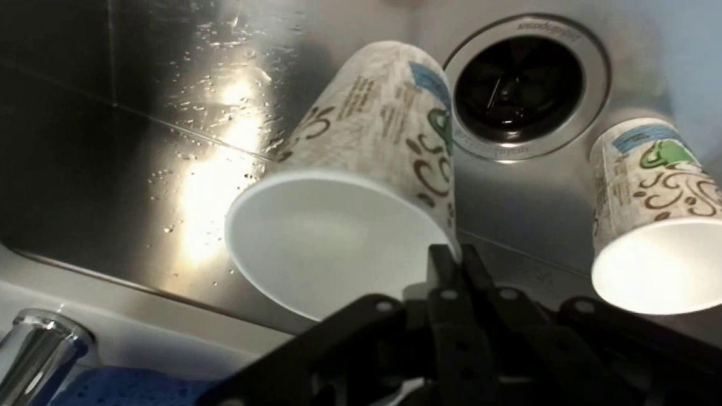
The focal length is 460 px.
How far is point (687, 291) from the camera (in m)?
0.279
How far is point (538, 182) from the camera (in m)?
0.381
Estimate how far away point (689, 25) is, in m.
0.289
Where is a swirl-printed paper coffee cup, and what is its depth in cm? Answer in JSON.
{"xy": [679, 252], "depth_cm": 26.1}
